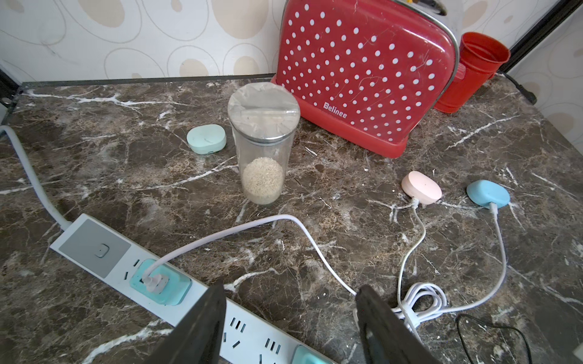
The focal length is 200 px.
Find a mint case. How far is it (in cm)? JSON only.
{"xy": [206, 139], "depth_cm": 32.3}
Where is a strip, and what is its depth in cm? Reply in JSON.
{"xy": [94, 249], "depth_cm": 23.1}
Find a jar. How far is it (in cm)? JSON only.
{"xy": [263, 148], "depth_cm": 19.0}
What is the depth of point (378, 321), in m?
0.072
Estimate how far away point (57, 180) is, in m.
0.291
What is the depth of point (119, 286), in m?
0.219
